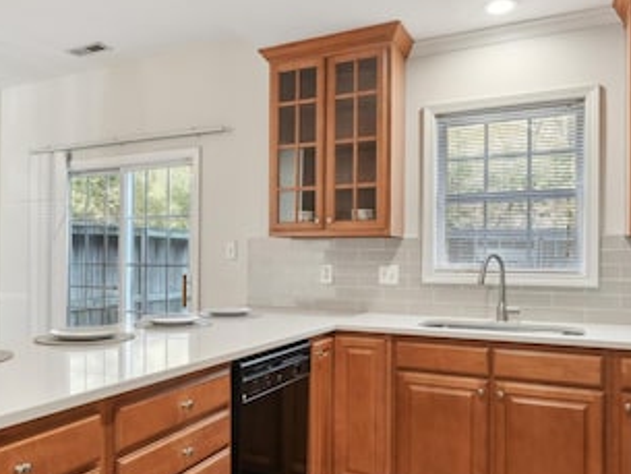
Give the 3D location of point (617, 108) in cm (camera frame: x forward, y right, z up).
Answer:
(286, 148, 63)

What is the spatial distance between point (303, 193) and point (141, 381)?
198 centimetres

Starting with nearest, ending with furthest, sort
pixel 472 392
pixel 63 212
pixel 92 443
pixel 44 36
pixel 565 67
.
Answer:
pixel 92 443, pixel 472 392, pixel 565 67, pixel 44 36, pixel 63 212

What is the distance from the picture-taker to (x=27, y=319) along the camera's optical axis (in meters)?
4.54

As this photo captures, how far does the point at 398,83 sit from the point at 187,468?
7.62 feet

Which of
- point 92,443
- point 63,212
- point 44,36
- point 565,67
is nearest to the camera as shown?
point 92,443

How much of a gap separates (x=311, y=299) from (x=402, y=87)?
1.36 metres

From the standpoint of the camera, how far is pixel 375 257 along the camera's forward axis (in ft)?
10.9

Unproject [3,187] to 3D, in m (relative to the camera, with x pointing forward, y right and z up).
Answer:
(4.73, -2.73, 0.43)

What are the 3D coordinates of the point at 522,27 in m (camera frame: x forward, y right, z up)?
(3.04, 1.08, 1.10)

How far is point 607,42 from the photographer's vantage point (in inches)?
114

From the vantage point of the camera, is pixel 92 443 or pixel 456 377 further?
pixel 456 377

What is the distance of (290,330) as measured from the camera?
247cm

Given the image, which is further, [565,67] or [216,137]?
[216,137]

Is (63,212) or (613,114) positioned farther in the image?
(63,212)

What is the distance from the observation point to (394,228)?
10.2 ft

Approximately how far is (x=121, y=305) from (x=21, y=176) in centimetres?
153

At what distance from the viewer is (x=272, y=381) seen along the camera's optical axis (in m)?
2.17

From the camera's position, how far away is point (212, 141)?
3775mm

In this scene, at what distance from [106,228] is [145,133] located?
0.84 meters

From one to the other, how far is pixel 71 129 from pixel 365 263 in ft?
8.73

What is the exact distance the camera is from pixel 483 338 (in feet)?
8.16

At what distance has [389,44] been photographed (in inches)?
121
